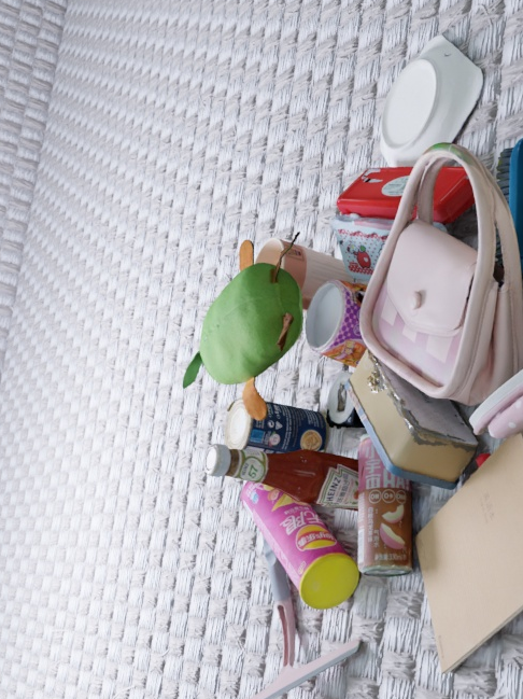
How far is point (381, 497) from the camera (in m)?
1.016
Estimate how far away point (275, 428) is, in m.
1.183
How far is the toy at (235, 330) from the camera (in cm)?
115.6
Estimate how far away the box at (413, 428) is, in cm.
100.5
